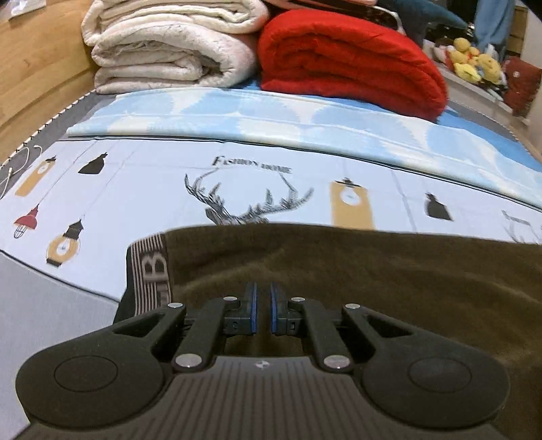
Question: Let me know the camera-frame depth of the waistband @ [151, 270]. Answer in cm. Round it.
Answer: About 21 cm.

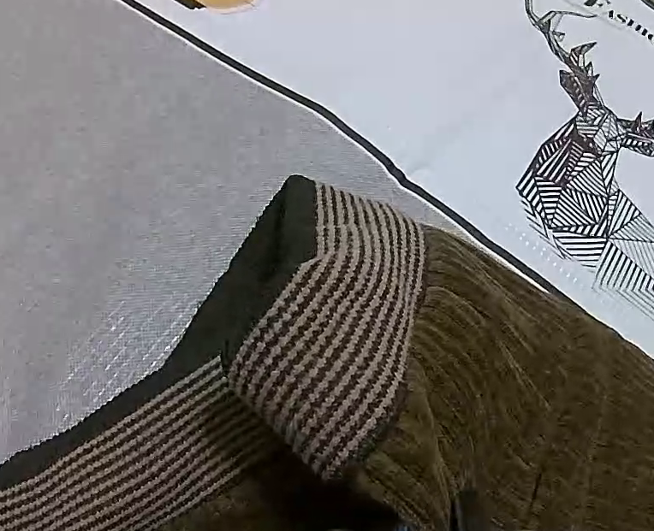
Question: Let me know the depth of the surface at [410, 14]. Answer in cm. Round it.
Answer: About 35 cm.

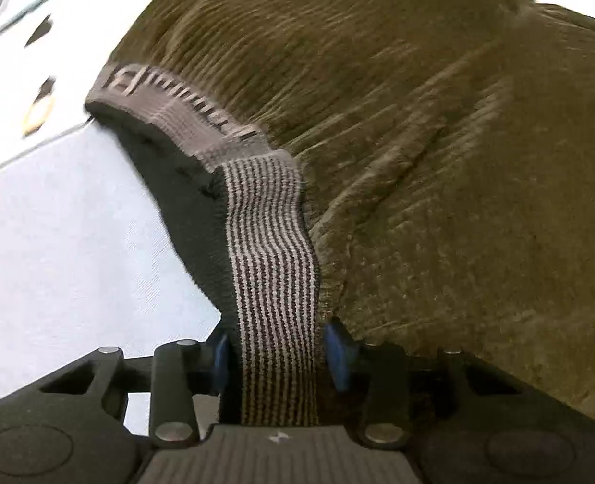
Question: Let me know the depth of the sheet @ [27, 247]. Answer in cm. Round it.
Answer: About 21 cm.

